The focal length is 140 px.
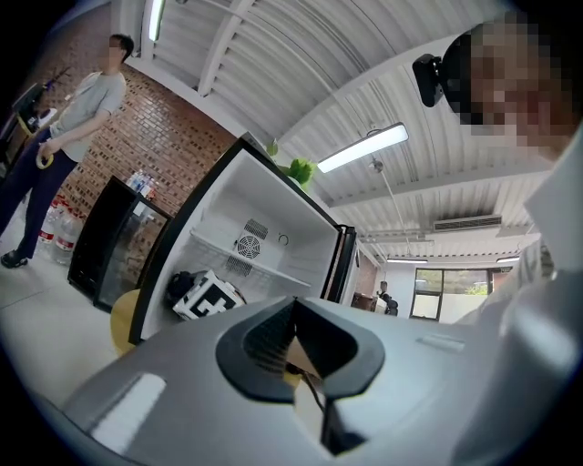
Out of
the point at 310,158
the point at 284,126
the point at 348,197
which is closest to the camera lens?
the point at 284,126

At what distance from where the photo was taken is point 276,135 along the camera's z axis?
6.423 ft

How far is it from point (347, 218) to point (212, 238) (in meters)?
3.456

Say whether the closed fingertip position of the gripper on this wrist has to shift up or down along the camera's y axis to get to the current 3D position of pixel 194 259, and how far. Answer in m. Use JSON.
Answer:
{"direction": "down", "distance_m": 0.037}

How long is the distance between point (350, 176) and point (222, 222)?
239.0 cm

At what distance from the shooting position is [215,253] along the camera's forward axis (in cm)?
40.3

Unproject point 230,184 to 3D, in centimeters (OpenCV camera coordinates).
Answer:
(-19.5, -14.2, 39.3)

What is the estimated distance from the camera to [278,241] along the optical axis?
54.8cm

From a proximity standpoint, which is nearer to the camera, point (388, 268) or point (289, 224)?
point (289, 224)

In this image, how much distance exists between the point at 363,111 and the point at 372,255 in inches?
154.43

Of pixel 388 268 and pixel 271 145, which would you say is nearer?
pixel 271 145

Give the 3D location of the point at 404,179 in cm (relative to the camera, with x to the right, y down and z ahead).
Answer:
(179.9, -82.0, 181.1)

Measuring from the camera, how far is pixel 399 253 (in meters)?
3.739

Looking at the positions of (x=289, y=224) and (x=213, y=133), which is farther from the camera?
(x=213, y=133)

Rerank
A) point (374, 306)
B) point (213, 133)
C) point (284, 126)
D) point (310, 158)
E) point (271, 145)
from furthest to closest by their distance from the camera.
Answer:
point (310, 158) > point (284, 126) > point (213, 133) > point (374, 306) > point (271, 145)

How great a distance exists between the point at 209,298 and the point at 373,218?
3.536m

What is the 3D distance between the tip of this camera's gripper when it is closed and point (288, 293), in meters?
0.391

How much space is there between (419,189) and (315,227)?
2.284m

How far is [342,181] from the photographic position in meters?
2.438

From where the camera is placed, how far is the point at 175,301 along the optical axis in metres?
0.218

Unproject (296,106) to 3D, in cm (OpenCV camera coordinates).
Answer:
(3.1, -163.1, 144.3)

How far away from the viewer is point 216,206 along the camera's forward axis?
1.319 ft

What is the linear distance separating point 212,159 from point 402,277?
210.43 inches

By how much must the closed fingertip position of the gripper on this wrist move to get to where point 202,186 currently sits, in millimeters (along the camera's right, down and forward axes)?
(-172, -133, 105)

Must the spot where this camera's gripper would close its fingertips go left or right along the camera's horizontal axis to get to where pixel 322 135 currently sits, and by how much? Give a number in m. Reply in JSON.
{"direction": "right", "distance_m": 0.395}

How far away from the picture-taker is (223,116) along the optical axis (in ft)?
5.329

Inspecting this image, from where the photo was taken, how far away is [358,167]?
2.028 meters
